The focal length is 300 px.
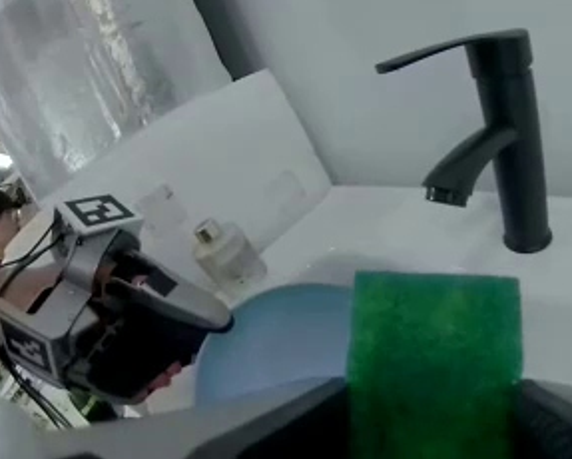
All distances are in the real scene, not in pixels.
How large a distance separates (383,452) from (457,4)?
34.9 cm

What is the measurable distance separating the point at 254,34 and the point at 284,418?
23.37 inches

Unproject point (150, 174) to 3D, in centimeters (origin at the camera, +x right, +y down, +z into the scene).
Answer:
(-19.6, -7.6, 46.0)

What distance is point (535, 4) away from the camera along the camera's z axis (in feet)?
0.521

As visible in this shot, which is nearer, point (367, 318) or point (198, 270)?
point (367, 318)

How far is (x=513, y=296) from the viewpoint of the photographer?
83 millimetres

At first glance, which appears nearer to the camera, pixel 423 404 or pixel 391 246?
pixel 423 404

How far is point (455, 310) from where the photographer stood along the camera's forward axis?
92 mm

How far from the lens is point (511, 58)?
0.431 ft

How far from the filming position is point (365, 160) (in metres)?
0.457

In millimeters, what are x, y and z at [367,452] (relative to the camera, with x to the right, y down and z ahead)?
(22, 81, 94)

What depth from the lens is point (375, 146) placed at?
16.65 inches

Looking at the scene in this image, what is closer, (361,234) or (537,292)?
(537,292)

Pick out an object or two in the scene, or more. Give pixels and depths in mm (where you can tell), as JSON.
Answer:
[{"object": "blue plate", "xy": [276, 322]}, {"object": "green scrubber", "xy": [433, 322], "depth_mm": 95}, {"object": "black tap", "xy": [513, 156], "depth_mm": 164}]

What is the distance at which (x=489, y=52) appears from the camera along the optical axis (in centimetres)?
13.7

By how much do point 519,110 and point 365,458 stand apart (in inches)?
8.30

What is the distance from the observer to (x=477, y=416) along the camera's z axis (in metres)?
0.079

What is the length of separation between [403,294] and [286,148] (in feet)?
1.472
